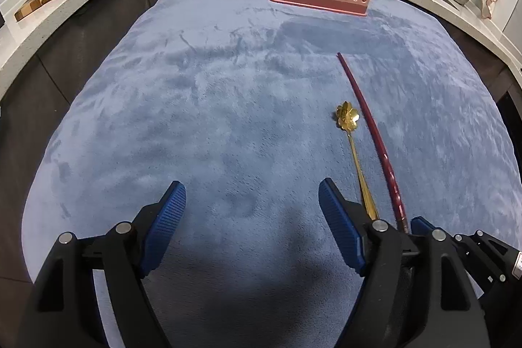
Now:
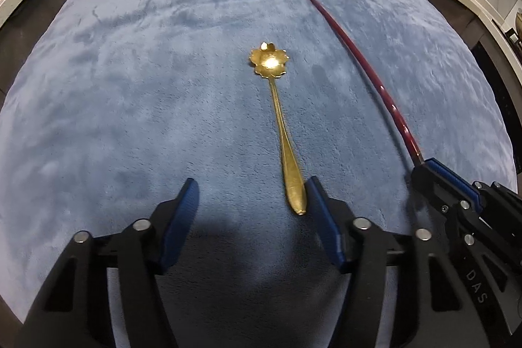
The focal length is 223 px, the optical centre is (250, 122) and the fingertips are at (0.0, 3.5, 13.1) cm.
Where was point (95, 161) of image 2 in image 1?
[205, 182]
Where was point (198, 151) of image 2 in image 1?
[299, 183]
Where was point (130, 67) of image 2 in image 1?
[235, 103]
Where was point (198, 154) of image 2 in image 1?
[299, 186]
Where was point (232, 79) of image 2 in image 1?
[322, 128]
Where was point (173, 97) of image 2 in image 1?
[276, 137]
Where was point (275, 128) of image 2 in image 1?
[353, 171]
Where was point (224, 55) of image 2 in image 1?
[315, 106]
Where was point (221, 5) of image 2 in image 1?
[306, 58]
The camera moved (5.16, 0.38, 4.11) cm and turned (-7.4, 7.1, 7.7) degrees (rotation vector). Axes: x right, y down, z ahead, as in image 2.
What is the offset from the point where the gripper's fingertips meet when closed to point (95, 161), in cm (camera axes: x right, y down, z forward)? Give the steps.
Match in image 1: (205, 182)
Lens distortion: too large to triangulate
Estimated depth ≈ 11.7 cm
Right of the camera ≈ -10.0 cm
Down from the camera ≈ 2.5 cm
Offset = (right, down, depth) - fingertips = (-10.0, 2.5, 11.7) - (0.0, 3.5, 13.1) = (-10.0, -1.0, -1.4) cm
If I closed now, would that point be between the fingertips? no
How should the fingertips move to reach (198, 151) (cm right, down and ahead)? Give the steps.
Match in image 1: (299, 183)
Lens distortion: small
With the camera's turn undone = (299, 183) rotated by (7.4, -7.1, -7.7) degrees = (275, 147)
Shift in x = 275 - 198 = 77 px
Pixels from centre = 275 - 250 = 25 px
Depth = (focal length × move right - pixels from centre × move ahead) / shift = (223 × 5.16 - 25 × 4.11) / 77 = (1150.68 - 102.75) / 77 = 1047.93 / 77 = 13.6 cm
Right of the camera = (x - centre x) × depth / focal length = (198 - 250) × 13.6 / 223 = -3.2 cm
Down from the camera = (y - centre y) × depth / focal length = (151 - 122) × 13.6 / 223 = 1.8 cm
Offset = (right, down, depth) - fingertips = (-3.2, 1.8, 13.6) - (0.0, 3.5, 13.1) = (-3.2, -1.7, 0.5) cm
If I closed now, would that point be between the fingertips? maybe
